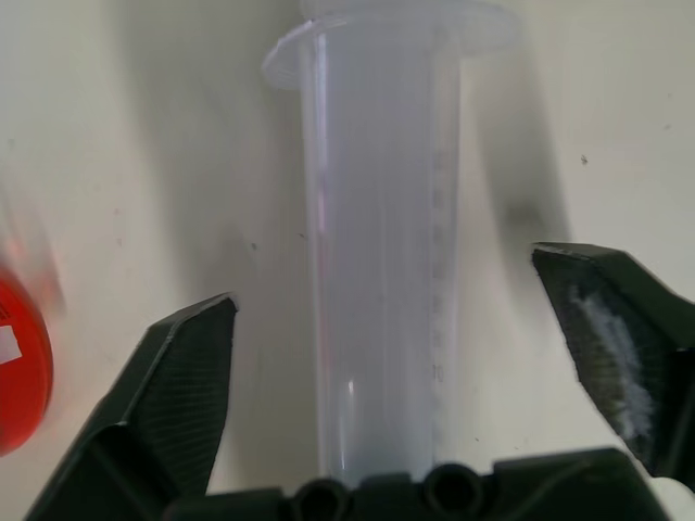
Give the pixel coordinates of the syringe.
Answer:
[379, 272]

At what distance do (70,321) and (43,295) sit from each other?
1.3 centimetres

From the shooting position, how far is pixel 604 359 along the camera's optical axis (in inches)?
2.95

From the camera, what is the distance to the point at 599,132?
0.345 feet

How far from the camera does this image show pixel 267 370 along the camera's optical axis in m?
0.12

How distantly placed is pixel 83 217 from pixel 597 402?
14.7cm

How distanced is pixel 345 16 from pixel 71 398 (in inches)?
5.52

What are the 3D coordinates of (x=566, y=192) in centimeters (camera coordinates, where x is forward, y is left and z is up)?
(10.8, -5.7, 1.7)

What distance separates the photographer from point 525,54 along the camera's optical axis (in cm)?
10.6

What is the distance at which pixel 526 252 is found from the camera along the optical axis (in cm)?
11.1

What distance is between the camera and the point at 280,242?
0.12 m

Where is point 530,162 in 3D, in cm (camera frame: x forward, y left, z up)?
(10.9, -4.8, 2.5)

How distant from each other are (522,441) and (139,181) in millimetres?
133

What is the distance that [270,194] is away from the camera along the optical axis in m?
0.12

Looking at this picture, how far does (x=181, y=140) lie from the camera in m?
0.13
